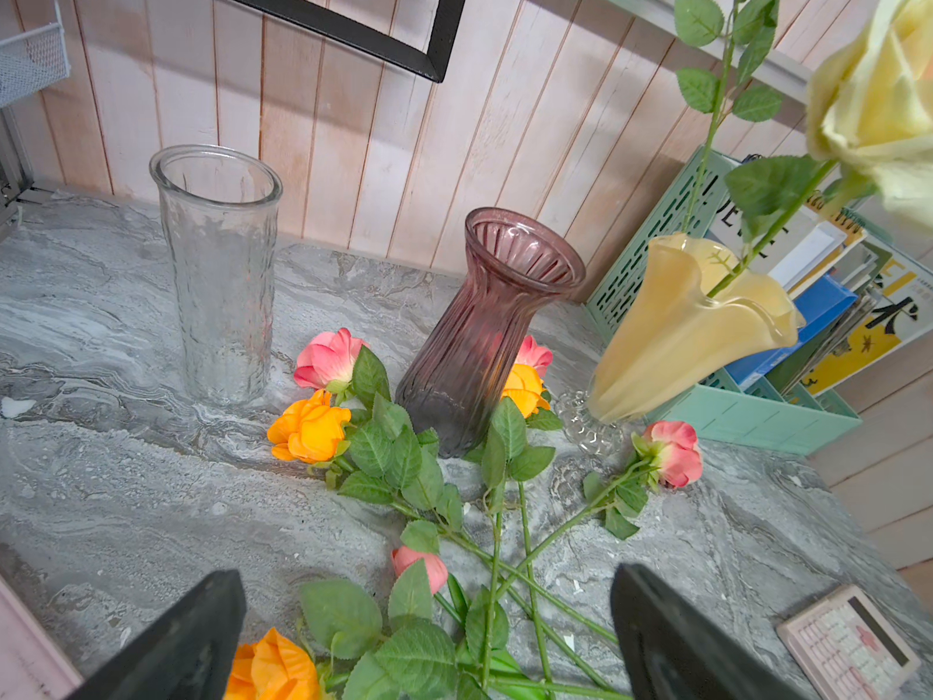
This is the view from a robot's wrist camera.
(1) Which is horizontally closer to the right edge of the image, the yellow vase at (683,333) or the purple vase at (469,385)?
1. the purple vase 2. the yellow vase
Solution: 2
(2) Compared with the spot now at the image centre, does the orange rose at (306,433) slip out of the picture earlier or later when the camera turns right?
1. earlier 2. later
Solution: 1
(3) Seen from the camera, which direction should I sweep my arm to get from the purple vase at (469,385) over to the yellow vase at (683,333): left or right?
1. right 2. left
Solution: 1
